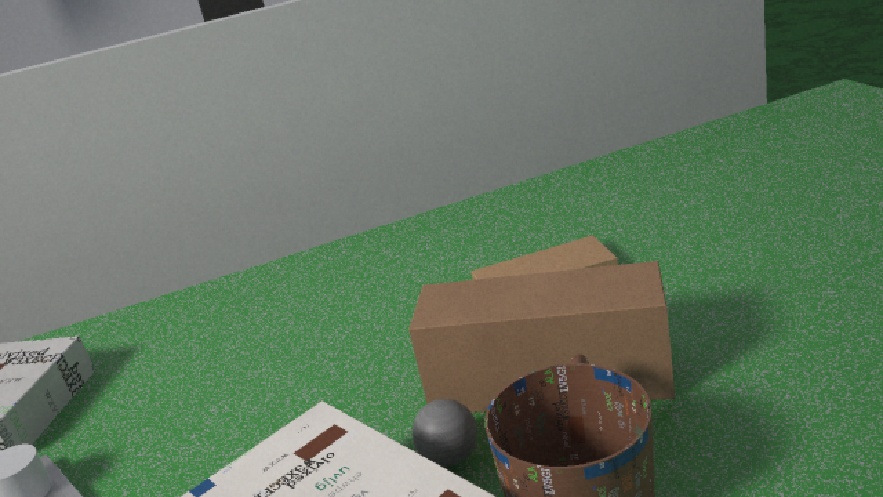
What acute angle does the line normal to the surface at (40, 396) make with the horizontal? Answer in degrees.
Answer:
0
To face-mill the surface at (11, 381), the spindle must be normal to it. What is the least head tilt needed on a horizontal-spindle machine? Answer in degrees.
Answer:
90
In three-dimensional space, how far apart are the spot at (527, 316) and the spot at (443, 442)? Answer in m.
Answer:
0.098
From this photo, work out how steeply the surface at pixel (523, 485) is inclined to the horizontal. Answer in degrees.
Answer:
87
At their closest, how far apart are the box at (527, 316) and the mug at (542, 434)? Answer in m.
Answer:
0.020
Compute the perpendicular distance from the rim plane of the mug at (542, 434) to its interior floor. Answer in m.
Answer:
0.068
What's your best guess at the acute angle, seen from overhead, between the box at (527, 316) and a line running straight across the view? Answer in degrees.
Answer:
8
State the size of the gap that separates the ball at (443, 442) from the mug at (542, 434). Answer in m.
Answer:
0.040
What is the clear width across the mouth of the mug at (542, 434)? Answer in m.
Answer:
0.086
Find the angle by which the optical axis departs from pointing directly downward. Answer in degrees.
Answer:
64
